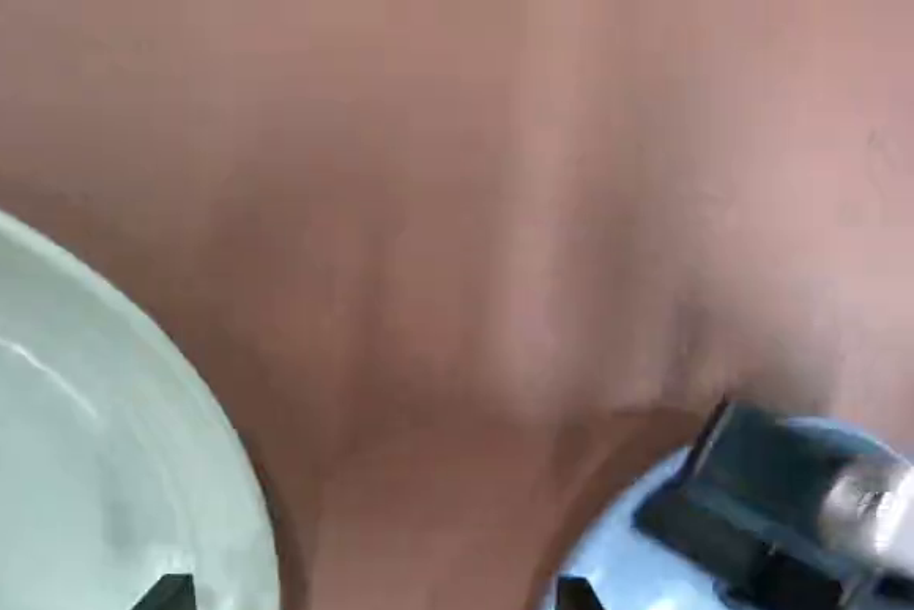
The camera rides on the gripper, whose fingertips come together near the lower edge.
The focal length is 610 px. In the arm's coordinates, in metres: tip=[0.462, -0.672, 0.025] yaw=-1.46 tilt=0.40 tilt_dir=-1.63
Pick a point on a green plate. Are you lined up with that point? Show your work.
Green plate: at (46, 427)
Going straight down, the gripper lands at: (344, 532)
Error right in the picture ≈ -0.076 m
Error up in the picture ≈ 0.041 m
Picture right, in the arm's axes = (cos(yaw), sin(yaw)) = (cos(-1.46), sin(-1.46)) = (0.111, -0.994)
Picture up, in the arm's axes = (-sin(yaw), cos(yaw)) = (0.994, 0.111)
Move = error right × picture right + error up × picture up = -0.076 × (0.111, -0.994) + 0.041 × (0.994, 0.111) = (0.032, 0.080) m
Goal = tip + move = (0.462, -0.672) + (0.032, 0.080) = (0.494, -0.592) m
Length of the move = √(0.032² + 0.080²) = 0.086 m
Lined up (within 0.02 m)? 0.086 ≥ 0.02, so no
